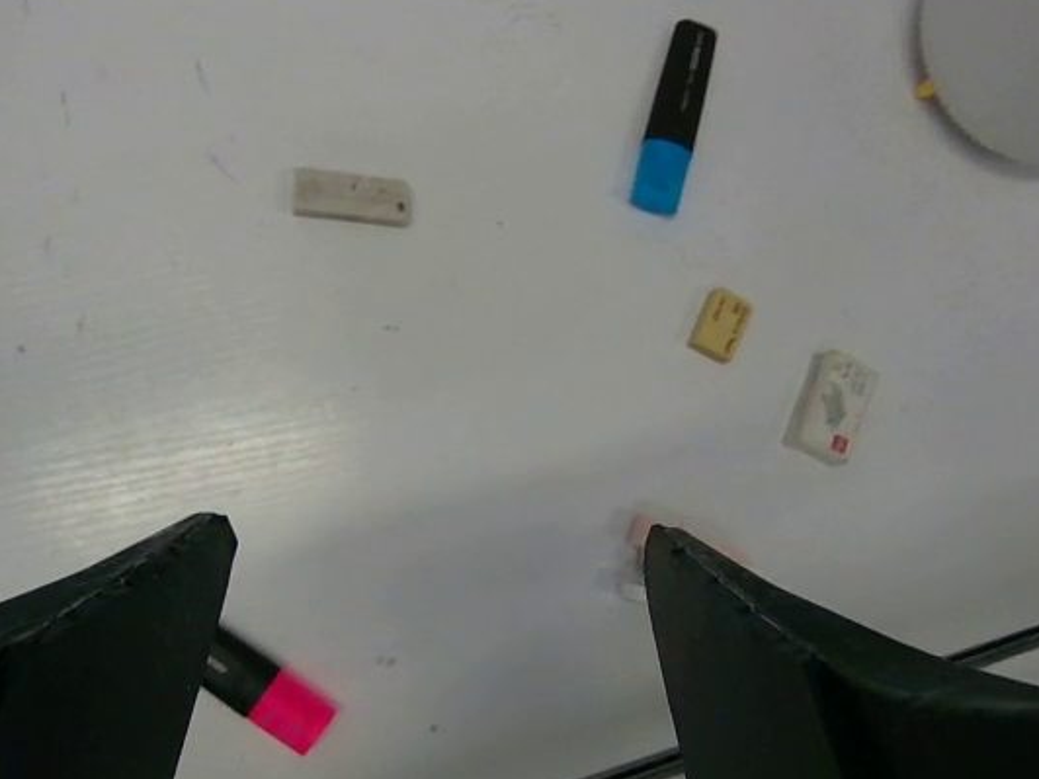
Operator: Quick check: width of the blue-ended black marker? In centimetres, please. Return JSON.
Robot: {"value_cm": 2.5}
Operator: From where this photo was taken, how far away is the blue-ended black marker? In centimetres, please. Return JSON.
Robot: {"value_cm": 39.5}
